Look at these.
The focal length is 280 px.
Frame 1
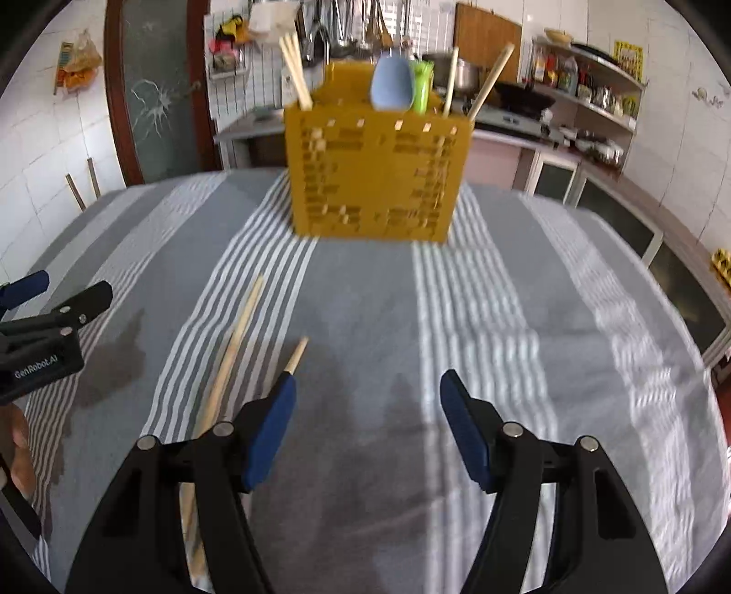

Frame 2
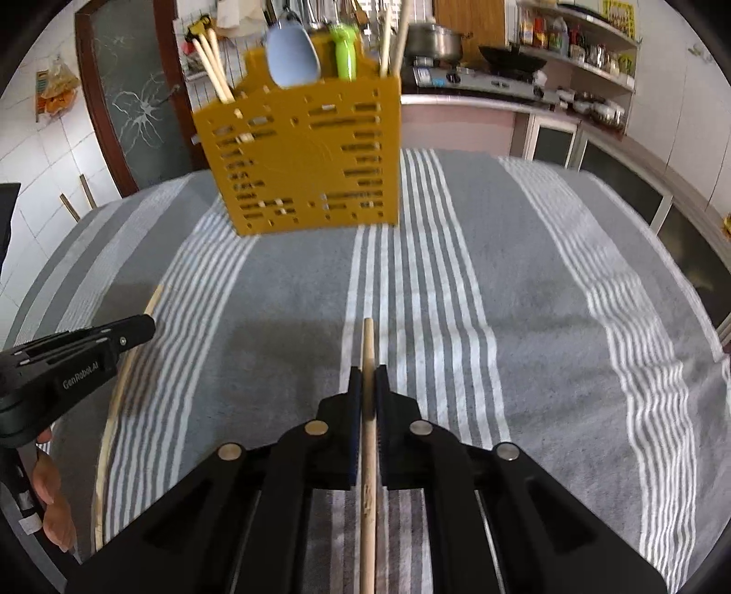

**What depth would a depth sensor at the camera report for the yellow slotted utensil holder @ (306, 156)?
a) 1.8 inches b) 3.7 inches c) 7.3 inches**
c

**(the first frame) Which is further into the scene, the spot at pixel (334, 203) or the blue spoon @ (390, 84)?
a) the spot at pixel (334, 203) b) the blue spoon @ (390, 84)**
a

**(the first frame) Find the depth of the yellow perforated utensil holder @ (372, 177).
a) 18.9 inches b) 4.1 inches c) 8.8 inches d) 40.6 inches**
c

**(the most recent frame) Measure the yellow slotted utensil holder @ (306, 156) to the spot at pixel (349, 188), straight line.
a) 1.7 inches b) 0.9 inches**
a

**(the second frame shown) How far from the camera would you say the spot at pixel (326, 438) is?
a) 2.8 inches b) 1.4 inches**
a

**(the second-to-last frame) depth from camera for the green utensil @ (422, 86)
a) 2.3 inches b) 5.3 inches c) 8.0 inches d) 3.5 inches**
c

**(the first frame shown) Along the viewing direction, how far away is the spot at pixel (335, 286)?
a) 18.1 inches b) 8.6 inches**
b

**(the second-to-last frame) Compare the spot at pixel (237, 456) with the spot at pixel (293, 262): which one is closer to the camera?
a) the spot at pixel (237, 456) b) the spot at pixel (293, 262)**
a

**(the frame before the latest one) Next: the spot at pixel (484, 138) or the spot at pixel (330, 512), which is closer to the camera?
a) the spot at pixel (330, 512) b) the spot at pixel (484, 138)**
a

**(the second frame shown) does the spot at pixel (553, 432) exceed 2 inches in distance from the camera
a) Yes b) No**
a

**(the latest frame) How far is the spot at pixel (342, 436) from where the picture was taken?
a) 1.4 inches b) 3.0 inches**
b

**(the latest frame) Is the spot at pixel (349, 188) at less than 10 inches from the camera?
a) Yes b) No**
a

